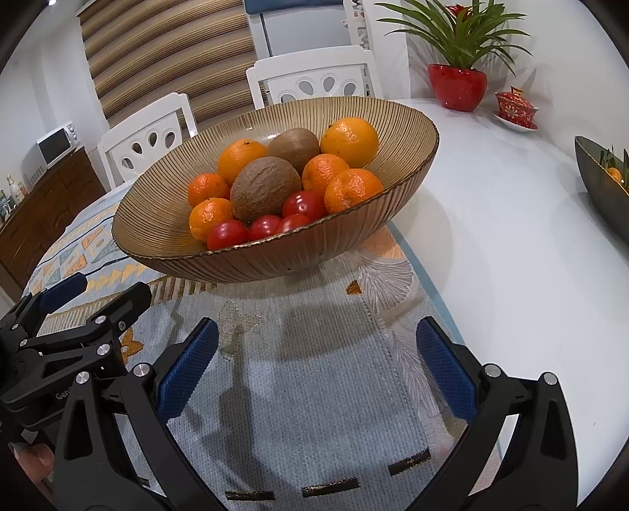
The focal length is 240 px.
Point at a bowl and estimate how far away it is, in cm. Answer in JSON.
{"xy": [149, 229], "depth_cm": 17.2}
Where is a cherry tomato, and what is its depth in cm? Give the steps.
Pixel: (306, 203)
Opposite edges: (285, 201), (325, 208)
Size in pixels = √((325 − 285)² + (208 − 201)²) = 41 px
Physical size ≈ 3.0 cm
Depth = focal length × physical size ÷ size in pixels = 240 × 3.0 ÷ 41 = 17.6 cm
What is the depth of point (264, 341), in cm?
13.1
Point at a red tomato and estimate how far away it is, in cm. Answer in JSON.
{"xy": [230, 233], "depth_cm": 16.6}
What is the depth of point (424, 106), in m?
0.48
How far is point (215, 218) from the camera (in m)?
0.18
